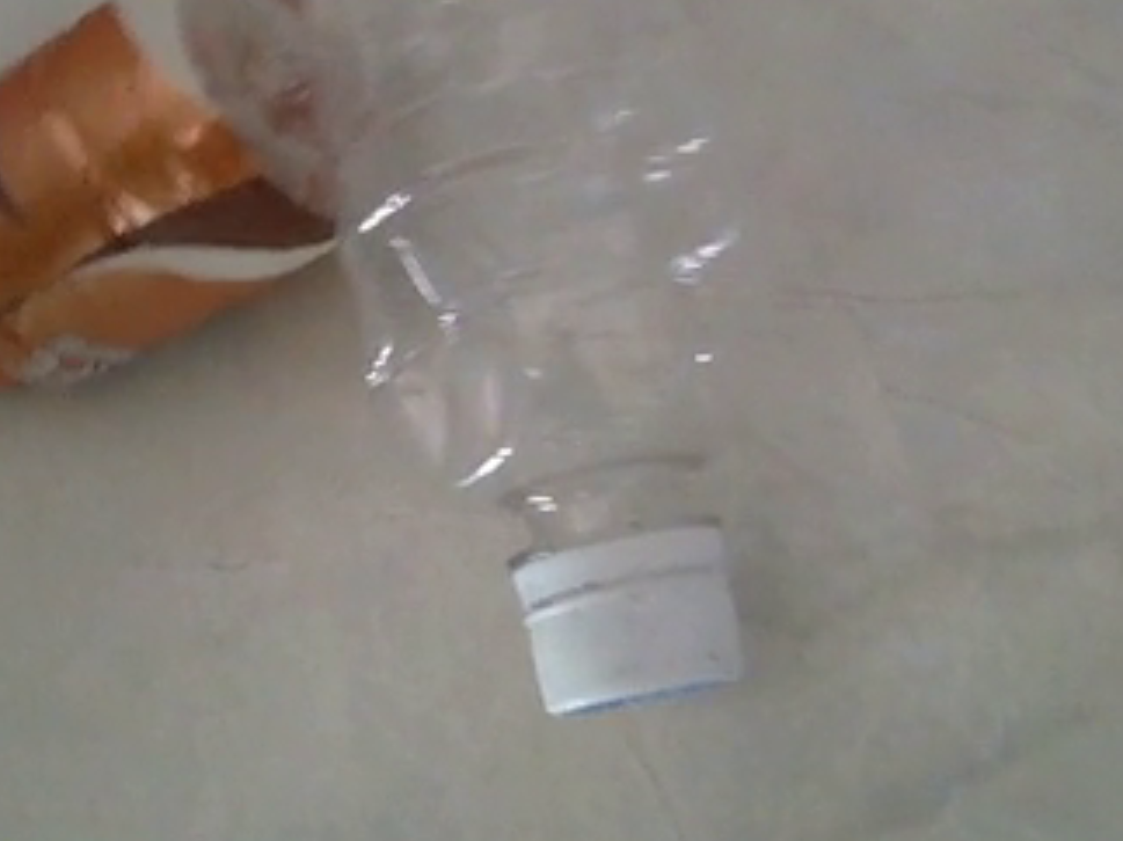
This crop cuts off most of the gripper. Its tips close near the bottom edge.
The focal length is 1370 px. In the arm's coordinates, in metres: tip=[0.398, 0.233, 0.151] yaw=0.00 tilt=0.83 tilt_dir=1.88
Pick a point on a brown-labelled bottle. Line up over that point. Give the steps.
Brown-labelled bottle: at (12, 265)
Going straight down, the gripper lands at: (850, 764)
Offset right in the image ≈ -0.129 m
Offset up in the image ≈ 0.082 m
Image right, in the arm's axes = (cos(yaw), sin(yaw)) = (cos(0.00), sin(0.00)) = (1.000, 0.000)
Image up, in the arm's axes = (-sin(yaw), cos(yaw)) = (0.000, 1.000)
Move = offset right × image right + offset up × image up = -0.129 × (1.000, 0.000) + 0.082 × (0.000, 1.000) = (-0.129, 0.082) m
Target = tip + move = (0.398, 0.233) + (-0.129, 0.082) = (0.269, 0.315) m
Length of the move = √((-0.129)² + 0.082²) = 0.153 m
Lined up before moving (within 0.02 m)? 0.153 ≥ 0.02, so no
